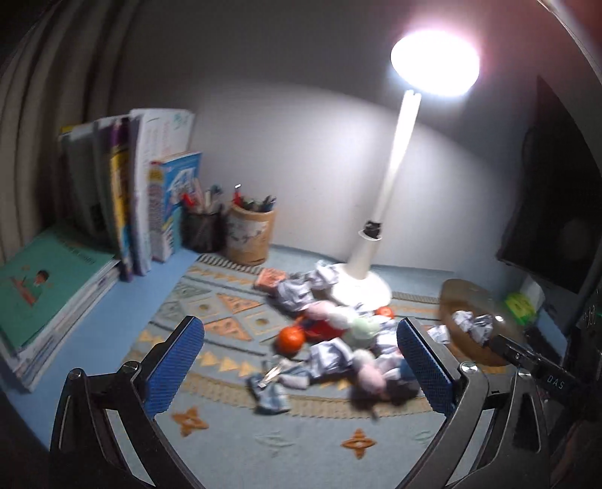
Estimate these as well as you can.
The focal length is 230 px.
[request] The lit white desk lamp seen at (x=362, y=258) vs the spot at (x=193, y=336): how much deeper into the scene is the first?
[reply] 377 millimeters
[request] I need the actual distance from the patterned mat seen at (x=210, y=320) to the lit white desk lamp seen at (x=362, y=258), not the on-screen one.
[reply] 318 millimeters
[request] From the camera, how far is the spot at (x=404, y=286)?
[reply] 534 millimeters
